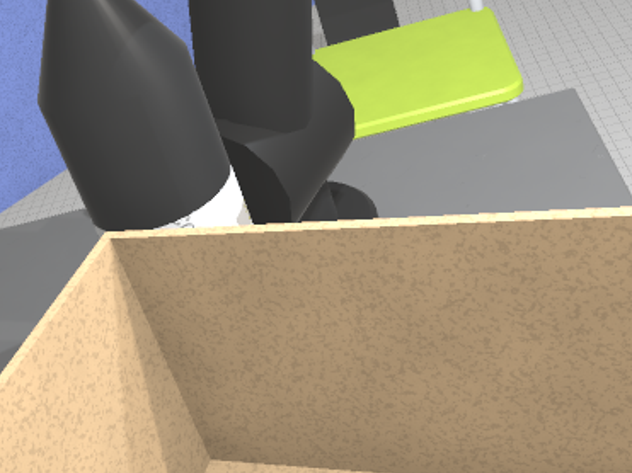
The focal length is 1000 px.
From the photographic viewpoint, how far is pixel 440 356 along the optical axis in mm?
498

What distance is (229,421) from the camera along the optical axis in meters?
0.579

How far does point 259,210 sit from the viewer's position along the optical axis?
25.65 inches

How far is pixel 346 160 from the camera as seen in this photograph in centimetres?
86.0

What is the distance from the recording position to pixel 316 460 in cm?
57.7

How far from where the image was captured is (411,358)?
0.505 metres

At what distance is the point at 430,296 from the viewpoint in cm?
47.7

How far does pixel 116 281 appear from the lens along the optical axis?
52.1 cm

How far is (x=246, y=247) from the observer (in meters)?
0.492
